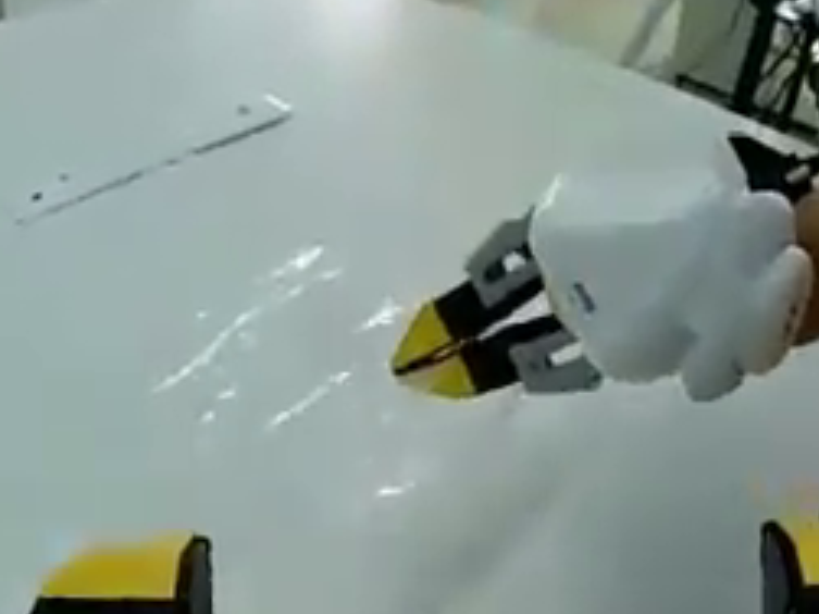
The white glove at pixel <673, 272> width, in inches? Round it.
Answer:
Roughly 3 in
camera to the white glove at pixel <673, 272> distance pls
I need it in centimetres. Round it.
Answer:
Roughly 19 cm
